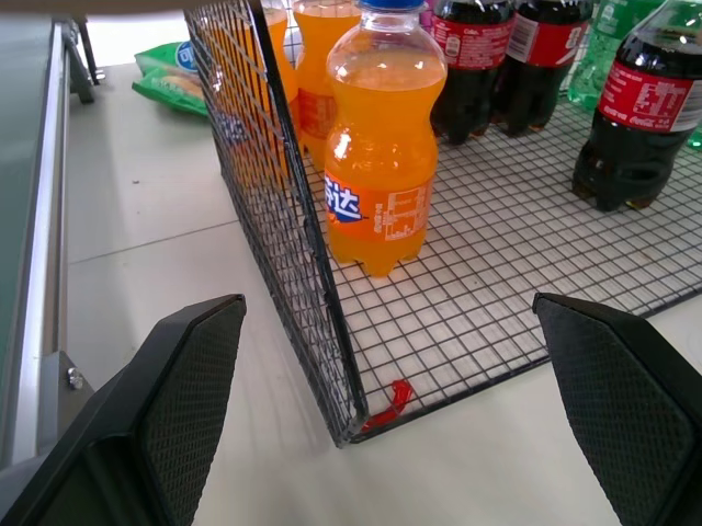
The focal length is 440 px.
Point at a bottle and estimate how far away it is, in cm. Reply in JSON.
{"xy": [386, 66], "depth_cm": 19.3}
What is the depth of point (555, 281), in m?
0.270
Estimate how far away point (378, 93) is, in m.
0.196
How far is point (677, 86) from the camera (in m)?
0.251
